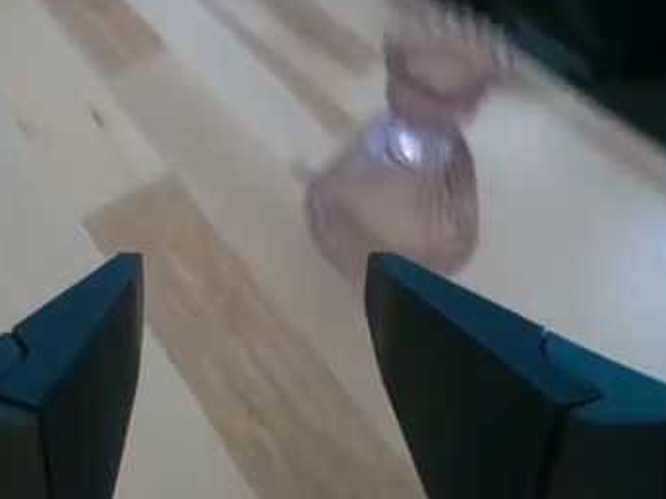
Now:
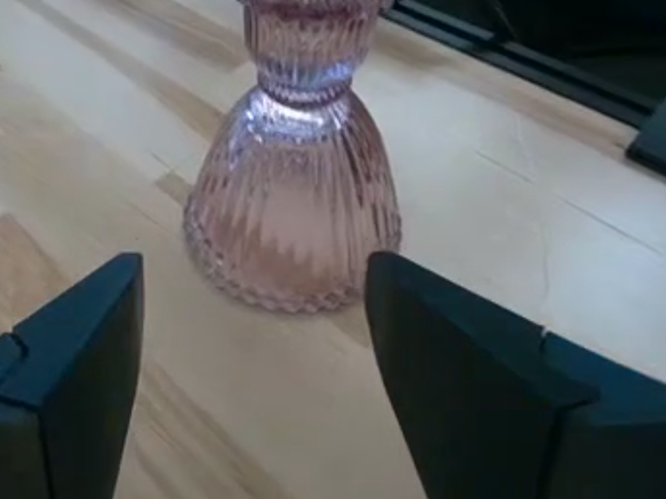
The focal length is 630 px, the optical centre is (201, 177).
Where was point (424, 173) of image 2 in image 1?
[506, 192]
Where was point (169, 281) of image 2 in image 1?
[292, 247]
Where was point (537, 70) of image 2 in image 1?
[625, 114]
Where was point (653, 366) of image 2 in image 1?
[656, 375]
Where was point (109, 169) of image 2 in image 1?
[251, 149]
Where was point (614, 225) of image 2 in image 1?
[656, 262]
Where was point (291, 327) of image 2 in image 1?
hidden
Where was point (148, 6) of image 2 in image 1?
[291, 4]
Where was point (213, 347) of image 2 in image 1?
[321, 302]
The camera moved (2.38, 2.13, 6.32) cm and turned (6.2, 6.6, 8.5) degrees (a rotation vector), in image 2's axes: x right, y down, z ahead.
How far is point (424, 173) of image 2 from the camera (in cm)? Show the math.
Match in image 1: (506, 192)
Lens distortion: small
With the camera's turn undone = (506, 192) rotated by (-6.2, -6.6, -8.5) degrees = (426, 220)
Shift in y = 220 - 173 = 47 px
Pixels from centre = 220 - 177 = 43 px
Depth = (focal length * move down - pixels from centre * move ahead) / shift = (630 * 2.13 - 43 * 6.32) / 47 = (1341.9 - 271.76) / 47 = 1070.14 / 47 = 22.8 cm
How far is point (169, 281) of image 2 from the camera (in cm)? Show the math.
Match in image 1: (292, 247)
Lens distortion: small
With the camera's turn undone = (292, 247) rotated by (-6.2, -6.6, -8.5) degrees = (234, 307)
Shift in x = 234 - 169 = 65 px
Pixels from centre = 234 - 201 = 33 px
Depth = (focal length * move right - pixels from centre * move ahead) / shift = (630 * 2.38 - 33 * 6.32) / 65 = (1499.4 - 208.56) / 65 = 1290.84 / 65 = 19.9 cm
